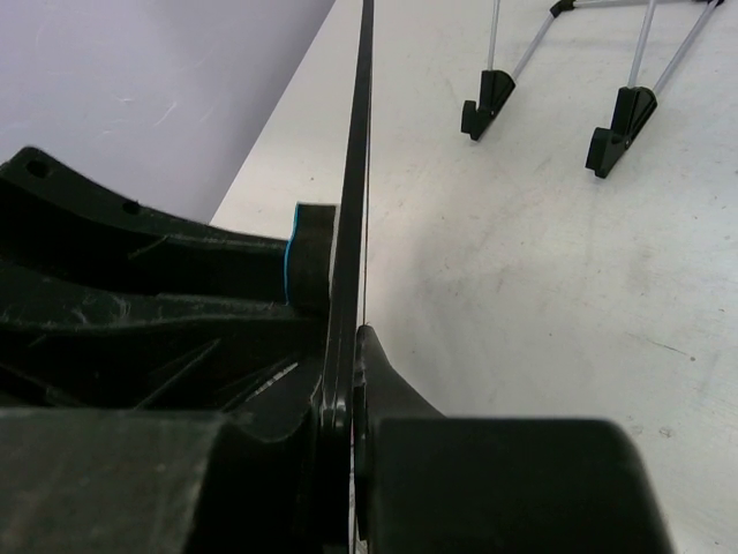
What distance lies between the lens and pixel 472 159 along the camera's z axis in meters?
0.463

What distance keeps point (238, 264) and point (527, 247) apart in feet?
0.920

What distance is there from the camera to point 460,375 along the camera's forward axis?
378mm

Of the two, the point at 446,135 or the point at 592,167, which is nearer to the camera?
the point at 592,167

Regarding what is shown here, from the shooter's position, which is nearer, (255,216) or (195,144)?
(255,216)

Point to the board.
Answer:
(364, 139)

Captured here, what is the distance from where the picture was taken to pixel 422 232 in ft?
1.545

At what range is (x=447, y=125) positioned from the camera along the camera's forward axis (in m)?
0.509

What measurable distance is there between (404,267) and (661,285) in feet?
0.761

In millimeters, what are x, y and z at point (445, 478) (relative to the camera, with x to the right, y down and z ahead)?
(6, 14, 32)

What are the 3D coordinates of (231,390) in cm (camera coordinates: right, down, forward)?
(-5.0, 3.9, 16.4)

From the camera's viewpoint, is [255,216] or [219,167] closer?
[255,216]

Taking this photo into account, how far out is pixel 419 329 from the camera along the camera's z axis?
1.392ft

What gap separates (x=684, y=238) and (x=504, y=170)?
0.171 metres

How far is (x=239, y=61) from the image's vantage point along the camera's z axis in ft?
2.742

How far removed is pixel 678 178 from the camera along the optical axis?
1.059 feet

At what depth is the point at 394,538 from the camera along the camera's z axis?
1.19 inches

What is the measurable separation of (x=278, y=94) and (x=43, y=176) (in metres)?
0.818
